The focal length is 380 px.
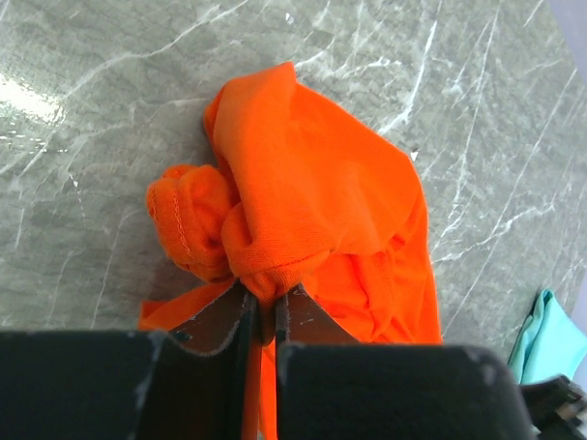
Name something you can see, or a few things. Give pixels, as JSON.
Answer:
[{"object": "orange cloth", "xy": [300, 183]}]

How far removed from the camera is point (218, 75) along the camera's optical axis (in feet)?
0.791

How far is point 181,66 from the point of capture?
0.744ft

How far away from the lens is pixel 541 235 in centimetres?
58.2

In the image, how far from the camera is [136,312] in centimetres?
23.2

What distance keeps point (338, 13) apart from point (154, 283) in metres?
0.240

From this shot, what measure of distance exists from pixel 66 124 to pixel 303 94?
13.8 cm

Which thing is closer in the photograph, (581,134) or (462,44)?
(462,44)

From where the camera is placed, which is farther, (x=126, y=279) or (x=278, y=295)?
(x=126, y=279)

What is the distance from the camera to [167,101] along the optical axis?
0.738ft

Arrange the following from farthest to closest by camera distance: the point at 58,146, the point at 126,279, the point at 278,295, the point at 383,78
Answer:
the point at 383,78 > the point at 126,279 > the point at 58,146 > the point at 278,295

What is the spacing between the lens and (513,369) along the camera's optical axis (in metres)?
0.566

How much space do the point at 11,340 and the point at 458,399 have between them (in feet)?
0.128

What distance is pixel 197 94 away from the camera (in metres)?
0.235

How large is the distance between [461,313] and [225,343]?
1.538 feet

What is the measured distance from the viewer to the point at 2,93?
0.179 meters

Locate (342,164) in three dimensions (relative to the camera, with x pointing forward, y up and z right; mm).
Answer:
(247, 36, 32)

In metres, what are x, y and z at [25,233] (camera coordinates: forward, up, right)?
(0.192, -0.007, -0.139)
